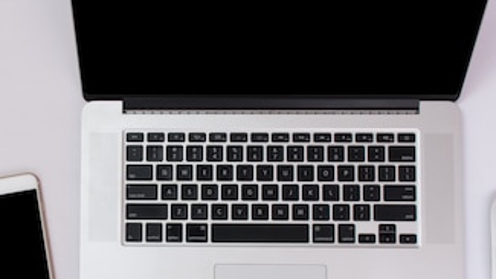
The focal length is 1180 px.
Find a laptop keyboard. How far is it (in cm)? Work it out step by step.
Location: (273, 188)
Opposite edges: (124, 188), (417, 188)
Apparent span = 417 - 124 = 293 px
Real span ~ 26.9 cm
Distance from the camera = focal length * real span / apparent span = 1180 * 26.9 / 293 = 108.3 cm
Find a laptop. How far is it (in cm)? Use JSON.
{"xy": [276, 122], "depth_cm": 109.0}
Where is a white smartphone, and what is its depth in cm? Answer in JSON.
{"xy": [14, 247], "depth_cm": 109.9}
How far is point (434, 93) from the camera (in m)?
1.07
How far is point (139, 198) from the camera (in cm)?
108.3
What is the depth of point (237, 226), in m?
1.08
